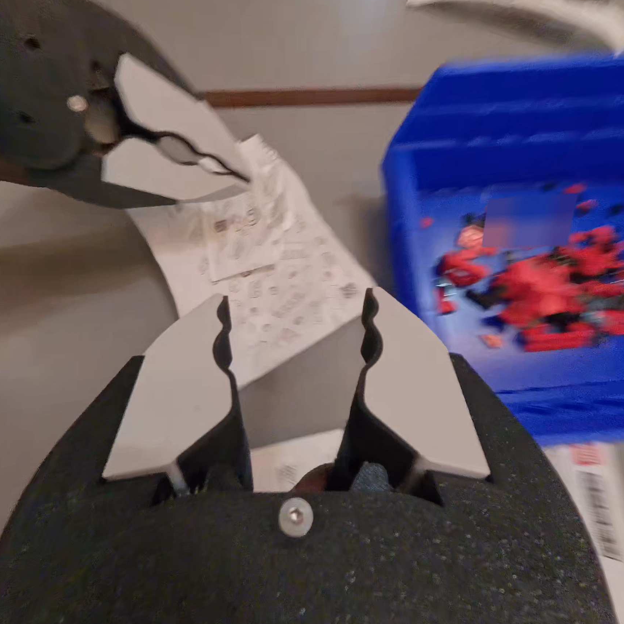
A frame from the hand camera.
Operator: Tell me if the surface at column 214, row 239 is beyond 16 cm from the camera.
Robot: Yes
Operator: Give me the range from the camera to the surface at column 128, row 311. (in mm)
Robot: Roughly 238 mm
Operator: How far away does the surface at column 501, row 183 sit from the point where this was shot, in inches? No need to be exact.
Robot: Roughly 11 in
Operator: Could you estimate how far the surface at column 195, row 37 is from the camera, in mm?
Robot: Roughly 292 mm
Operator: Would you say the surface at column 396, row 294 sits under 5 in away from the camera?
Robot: No
